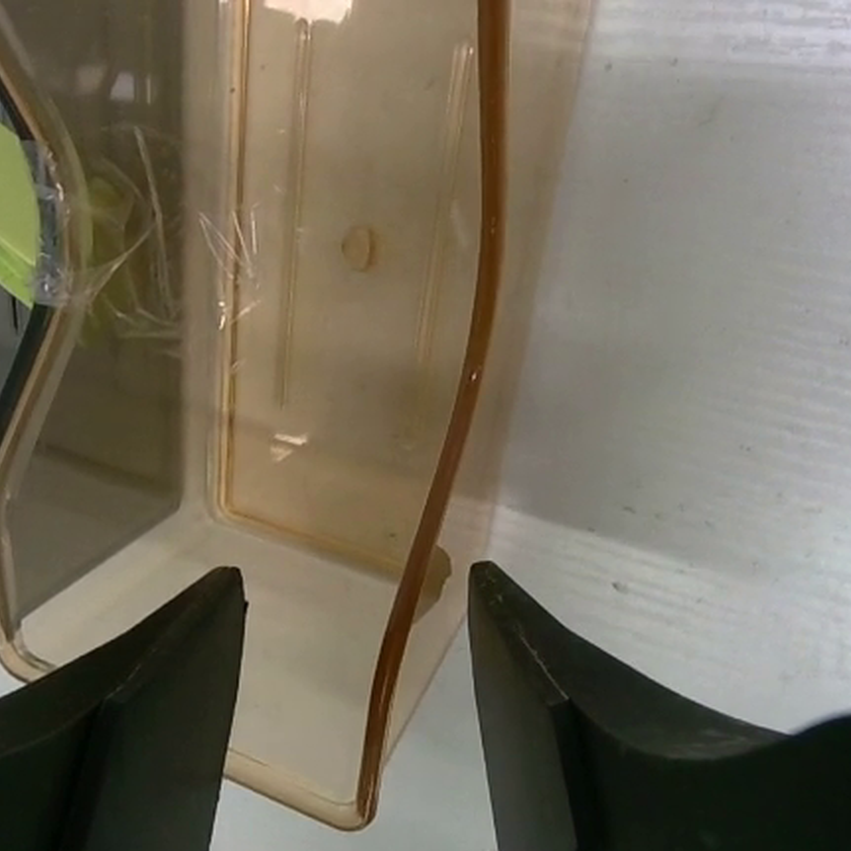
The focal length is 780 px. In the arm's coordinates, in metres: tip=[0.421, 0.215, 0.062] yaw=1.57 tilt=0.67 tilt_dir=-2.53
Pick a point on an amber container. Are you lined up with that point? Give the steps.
Amber container: pixel (338, 297)
Where the gripper would land if it went straight down: (409, 530)
Offset right in the image ≈ -0.016 m
Offset up in the image ≈ 0.050 m
Image right, in the arm's axes = (cos(yaw), sin(yaw)) = (cos(1.57), sin(1.57)) = (0.001, 1.000)
Image up, in the arm's axes = (-sin(yaw), cos(yaw)) = (-1.000, 0.001)
Move = offset right * image right + offset up * image up = -0.016 * (0.001, 1.000) + 0.050 * (-1.000, 0.001) = (-0.050, -0.016) m
Target = tip + move = (0.421, 0.215) + (-0.050, -0.016) = (0.371, 0.199) m
Distance to move = sqrt((-0.050)^2 + (-0.016)^2) = 0.052 m
Lined up (within 0.02 m)? 0.052 >= 0.02, so no
